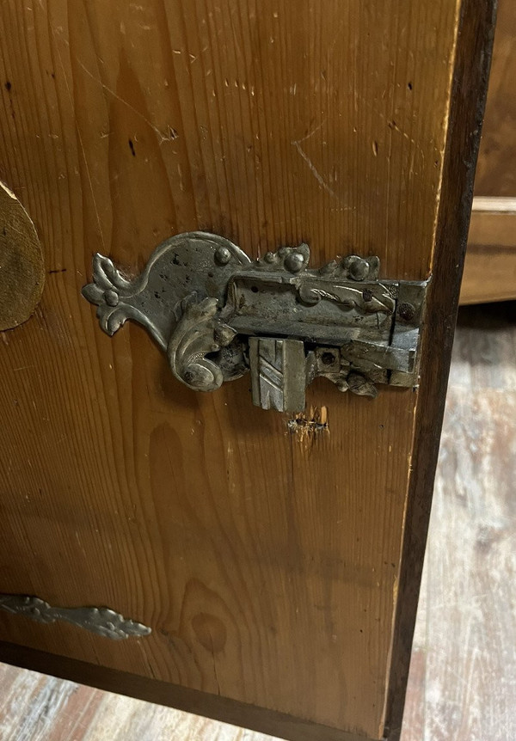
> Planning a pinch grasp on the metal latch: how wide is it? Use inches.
3.5 inches
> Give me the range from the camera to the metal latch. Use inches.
21.6 inches
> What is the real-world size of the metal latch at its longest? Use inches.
7.5 inches
